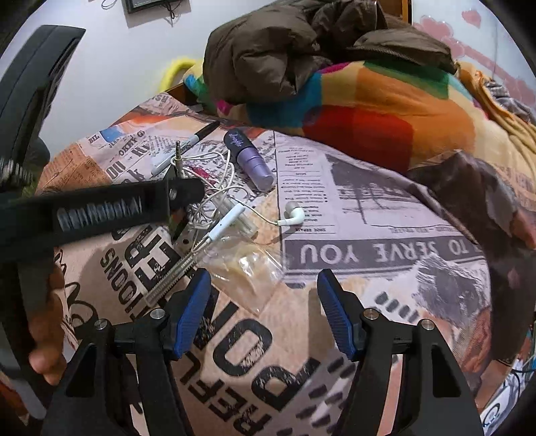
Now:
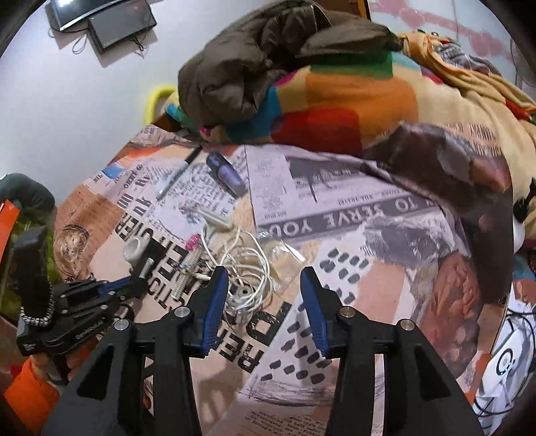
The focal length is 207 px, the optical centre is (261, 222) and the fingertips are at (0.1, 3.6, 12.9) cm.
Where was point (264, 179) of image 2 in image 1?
[297, 177]
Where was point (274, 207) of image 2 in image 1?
[309, 218]
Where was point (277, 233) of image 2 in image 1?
[312, 258]
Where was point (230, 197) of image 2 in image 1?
[249, 190]
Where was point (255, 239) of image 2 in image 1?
[279, 259]
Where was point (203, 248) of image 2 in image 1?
[203, 253]
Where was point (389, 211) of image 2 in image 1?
[442, 252]
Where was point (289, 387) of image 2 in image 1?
out of view
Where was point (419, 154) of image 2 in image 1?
[469, 190]
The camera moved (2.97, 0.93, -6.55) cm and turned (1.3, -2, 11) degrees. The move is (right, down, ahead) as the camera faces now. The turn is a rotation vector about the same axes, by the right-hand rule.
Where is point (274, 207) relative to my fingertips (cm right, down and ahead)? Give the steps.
In image 1: (309, 218)
Lens distortion: small
With the camera's turn undone = (309, 218) rotated by (-1.3, 2, -11) degrees = (315, 213)
Disparity in x = 315 - 274 = 41 px
Pixels from centre = 315 - 261 = 54 px
Depth = (focal length × move right - pixels from centre × move ahead) / disparity = (207 × 2.97 - 54 × (-6.55)) / 41 = (614.79 - (-353.7)) / 41 = 968.49 / 41 = 23.6 cm
Right of the camera = (x - centre x) × depth / focal length = (274 - 261) × 23.6 / 207 = 1.5 cm
Down from the camera = (y - centre y) × depth / focal length = (207 - 222) × 23.6 / 207 = -1.7 cm
Offset = (right, down, depth) - fingertips = (1.5, -1.7, 23.6) - (0.1, 3.6, 12.9) = (1.4, -5.3, 10.7) cm
Between the fingers? no
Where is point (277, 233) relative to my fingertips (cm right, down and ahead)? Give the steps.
In image 1: (312, 258)
Lens distortion: small
With the camera's turn undone = (312, 258) rotated by (-1.3, 2, -11) degrees = (326, 252)
Disparity in x = 326 - 277 = 49 px
Pixels from centre = 326 - 261 = 65 px
Depth = (focal length × move right - pixels from centre × move ahead) / disparity = (207 × 2.97 - 65 × (-6.55)) / 49 = (614.79 - (-425.75)) / 49 = 1040.54 / 49 = 21.2 cm
Right of the camera = (x - centre x) × depth / focal length = (277 - 261) × 21.2 / 207 = 1.6 cm
Down from the camera = (y - centre y) × depth / focal length = (233 - 222) × 21.2 / 207 = 1.1 cm
Offset = (right, down, depth) - fingertips = (1.6, 1.1, 21.2) - (0.1, 3.6, 12.9) = (1.5, -2.5, 8.3) cm
Between the fingers? no
